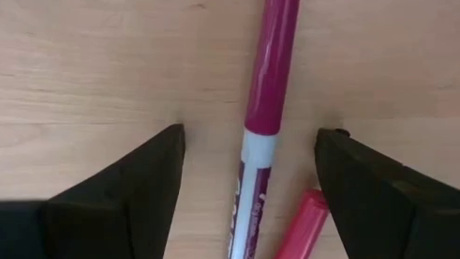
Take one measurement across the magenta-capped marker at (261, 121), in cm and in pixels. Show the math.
Physical size ≈ 1.1 cm
Opposite edges: (244, 119), (280, 125)
Size in pixels = √((280 - 244)² + (125 - 119)²) = 36 px
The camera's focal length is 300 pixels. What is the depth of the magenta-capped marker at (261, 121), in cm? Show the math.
Depth = focal length · physical size / size in pixels = 300 · 1.1 / 36 = 9.2 cm
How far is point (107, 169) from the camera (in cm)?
7.1
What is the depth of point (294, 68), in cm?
9.2
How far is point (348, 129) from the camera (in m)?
0.097
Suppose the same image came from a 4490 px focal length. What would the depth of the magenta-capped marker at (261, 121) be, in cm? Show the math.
Depth = focal length · physical size / size in pixels = 4490 · 1.1 / 36 = 137.2 cm
